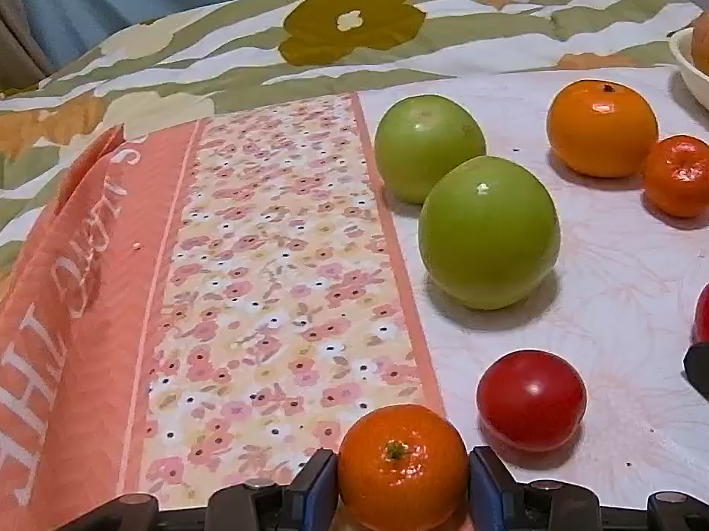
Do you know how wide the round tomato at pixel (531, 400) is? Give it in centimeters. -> 3.4 cm
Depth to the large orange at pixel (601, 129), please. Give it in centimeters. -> 24.9 cm
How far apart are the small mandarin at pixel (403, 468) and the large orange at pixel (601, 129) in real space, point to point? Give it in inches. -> 7.7 in
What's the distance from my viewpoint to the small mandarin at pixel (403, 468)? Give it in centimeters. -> 13.9 cm
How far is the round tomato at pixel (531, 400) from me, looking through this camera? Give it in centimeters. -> 16.2 cm
